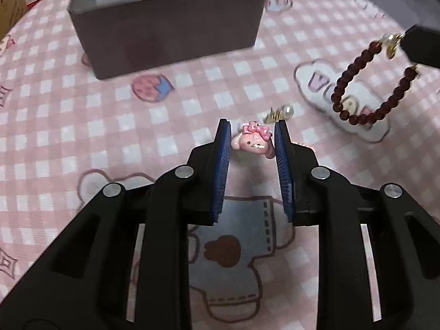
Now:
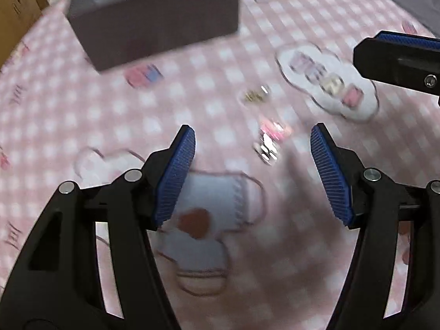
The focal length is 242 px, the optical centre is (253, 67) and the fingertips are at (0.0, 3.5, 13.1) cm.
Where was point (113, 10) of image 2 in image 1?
[122, 10]
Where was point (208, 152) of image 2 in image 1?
[234, 176]
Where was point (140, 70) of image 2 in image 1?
[149, 80]
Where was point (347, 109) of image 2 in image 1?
[362, 130]
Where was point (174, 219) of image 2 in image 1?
[200, 248]
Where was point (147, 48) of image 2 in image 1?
[156, 57]
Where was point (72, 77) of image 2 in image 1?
[68, 82]
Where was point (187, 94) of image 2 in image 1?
[204, 111]
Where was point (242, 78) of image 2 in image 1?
[262, 96]
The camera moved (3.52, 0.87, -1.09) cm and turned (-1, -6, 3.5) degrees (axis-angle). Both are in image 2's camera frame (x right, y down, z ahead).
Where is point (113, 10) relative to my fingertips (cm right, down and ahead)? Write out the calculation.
In image 1: (122, 10)
Lens distortion: too large to triangulate
Depth by eye ≈ 14.8 cm
Right of the camera ≈ -10.0 cm
Down from the camera ≈ -4.0 cm
Offset = (right, down, depth) − fingertips = (-10.0, -4.0, 14.8) − (0.0, 3.5, 13.1) = (-10.0, -7.5, 1.7) cm
Between the fingers? no
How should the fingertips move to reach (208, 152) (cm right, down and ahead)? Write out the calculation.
In image 1: (234, 176)
Lens distortion: small
With the camera's turn undone = (234, 176) rotated by (1, 6, -3.5) degrees = (266, 171)
Shift in x = 266 − 208 = 58 px
Pixels from centre = 266 − 253 = 13 px
Depth = (focal length × move right − pixels from centre × move ahead) / shift = (242 × 3.52 − 13 × (-1.09)) / 58 = (851.84 − (-14.17)) / 58 = 866.01 / 58 = 14.9 cm
Right of the camera ≈ -2.9 cm
Down from the camera ≈ 5.6 cm
Offset = (right, down, depth) − fingertips = (-2.9, 5.6, 14.9) − (0.0, 3.5, 13.1) = (-2.9, 2.1, 1.8) cm
Between the fingers? no
